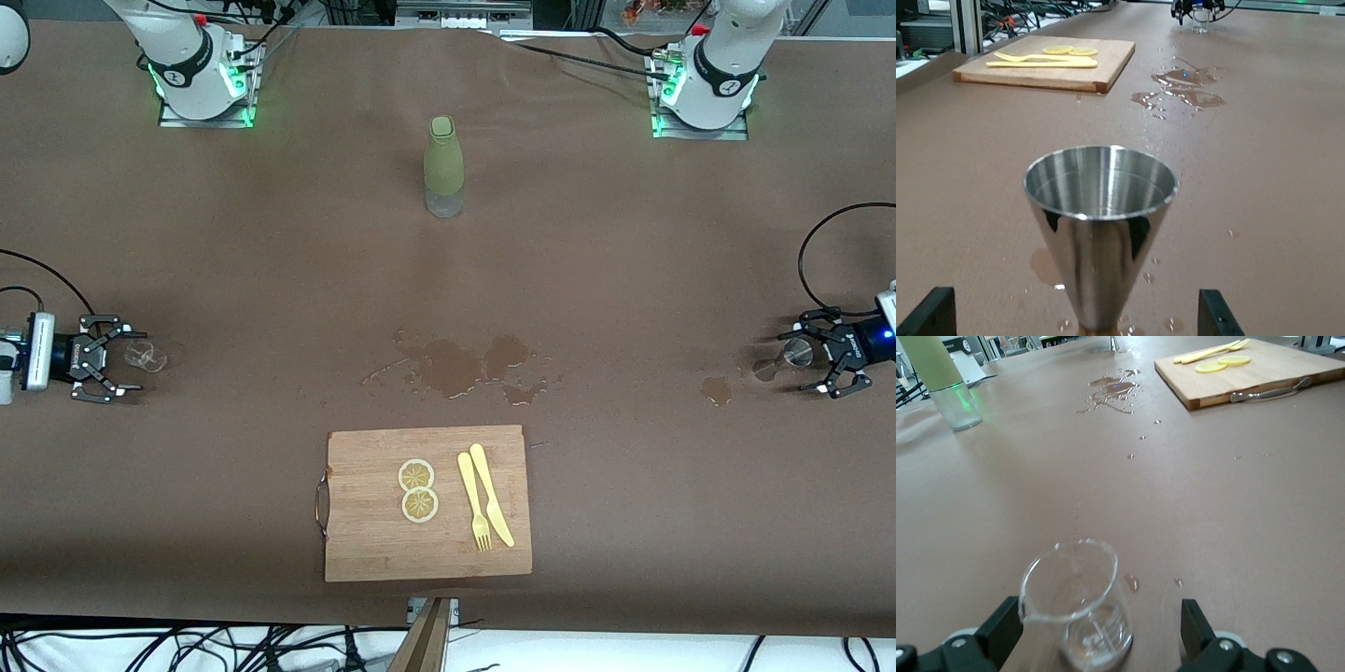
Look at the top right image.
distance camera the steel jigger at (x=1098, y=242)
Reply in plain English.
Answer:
The distance between the lens and the steel jigger at (x=1098, y=242) is 115 mm.
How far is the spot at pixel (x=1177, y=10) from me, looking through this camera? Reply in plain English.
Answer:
The range from the camera to the spot at pixel (x=1177, y=10) is 1236 mm.
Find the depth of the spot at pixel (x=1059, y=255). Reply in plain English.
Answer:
The depth of the spot at pixel (x=1059, y=255) is 125 mm.
